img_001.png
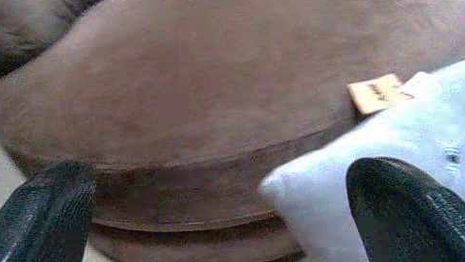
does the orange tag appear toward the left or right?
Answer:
right
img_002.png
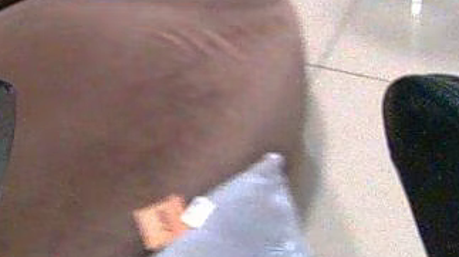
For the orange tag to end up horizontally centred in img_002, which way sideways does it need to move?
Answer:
right
